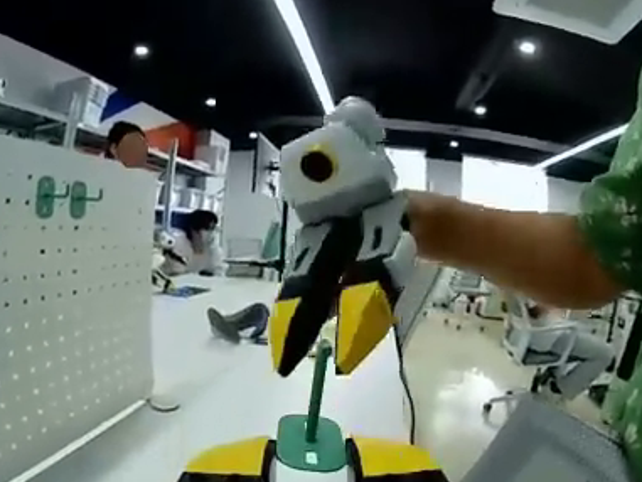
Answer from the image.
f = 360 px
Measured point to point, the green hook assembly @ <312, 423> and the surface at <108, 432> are 43.6 cm apart.
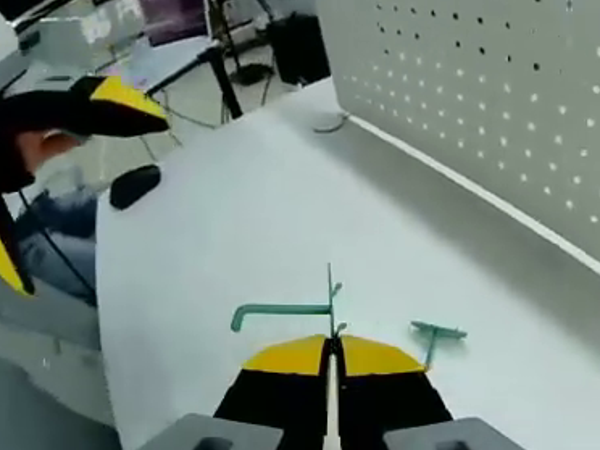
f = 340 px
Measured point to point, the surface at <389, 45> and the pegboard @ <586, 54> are 21.7 cm apart.
